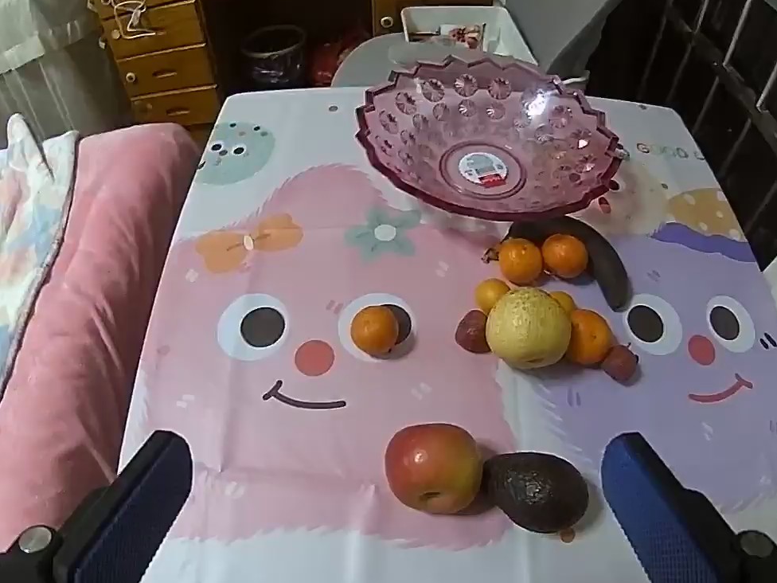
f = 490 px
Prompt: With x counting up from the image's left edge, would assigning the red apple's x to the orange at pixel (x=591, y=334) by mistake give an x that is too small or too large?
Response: Too small

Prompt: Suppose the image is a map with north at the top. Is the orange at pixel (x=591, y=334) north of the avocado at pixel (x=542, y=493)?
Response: Yes

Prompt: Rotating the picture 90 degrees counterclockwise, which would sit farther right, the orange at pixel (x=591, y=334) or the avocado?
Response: The avocado

